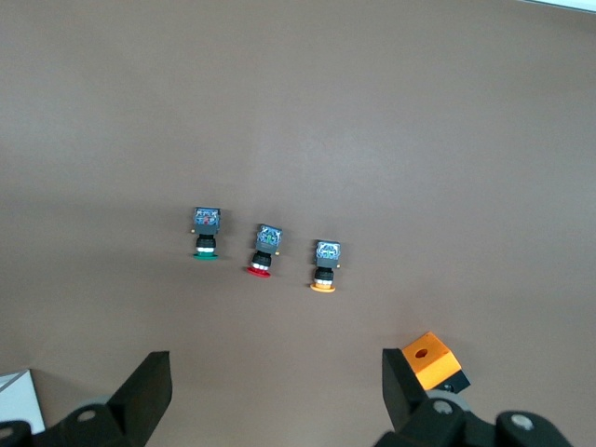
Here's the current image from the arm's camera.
**Question:** Which horizontal way, in image terms, does the yellow button at (x=325, y=266) need to be moved to align with the gripper?
(A) left (B) right
**Answer:** A

**Question:** Measured from the camera's view, what's the offset of the orange block at (x=430, y=361) from the yellow button at (x=325, y=266) in left/right, up/down and forward/back?
(A) right: 156 mm / up: 140 mm / back: 19 mm (B) left: 156 mm / up: 140 mm / back: 19 mm (C) right: 156 mm / down: 140 mm / back: 19 mm (D) left: 156 mm / down: 140 mm / back: 19 mm
**Answer:** C

